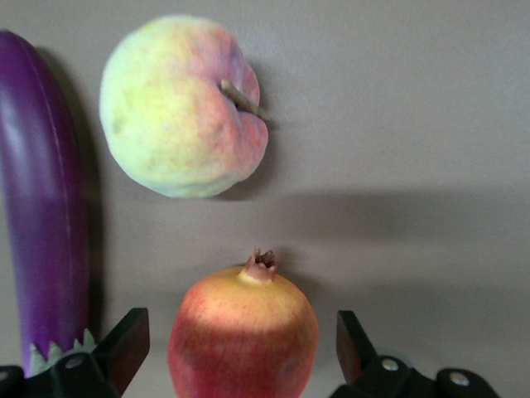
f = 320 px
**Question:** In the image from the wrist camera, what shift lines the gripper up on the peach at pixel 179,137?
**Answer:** Left by 23 millimetres / up by 88 millimetres

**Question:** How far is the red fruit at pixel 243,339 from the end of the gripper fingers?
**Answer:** 27 millimetres

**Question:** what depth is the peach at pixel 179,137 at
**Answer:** 123 millimetres

